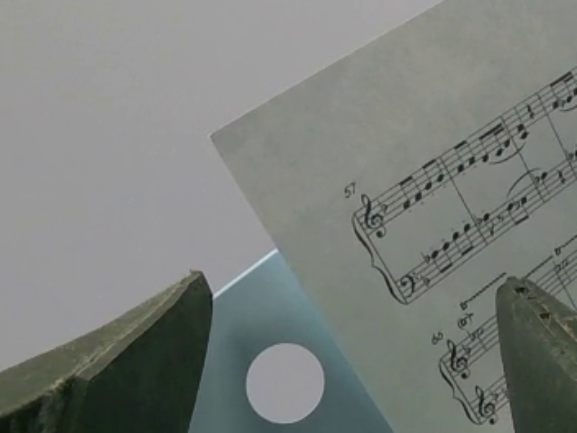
Operator: How far from the camera would you say the point at x=44, y=419 is? Reply in plain English.
Robot: Depth: 0.082 meters.
Operator: How far from the camera would you say the point at x=389, y=319 is? Reply in plain English.
Robot: Depth: 0.167 meters.
Operator: How far from the camera would you say the point at x=12, y=401 is? Reply in plain English.
Robot: Depth: 0.085 meters.
Operator: How far from the camera would you say the point at x=430, y=306 is? Reply in plain English.
Robot: Depth: 0.169 meters.
Operator: How far from the camera would you say the point at x=36, y=415 is? Reply in plain English.
Robot: Depth: 0.081 meters.
Operator: How far from the camera would you say the point at x=527, y=388 is? Reply in plain English.
Robot: Depth: 0.118 meters.
Operator: From this vantage point, how far off is the point at x=432, y=357? Reply in plain English.
Robot: 0.168 meters from the camera.
Operator: Estimate the distance that separates the point at x=527, y=388 and the point at x=430, y=306. Reply in plain English.
Robot: I get 0.052 meters.
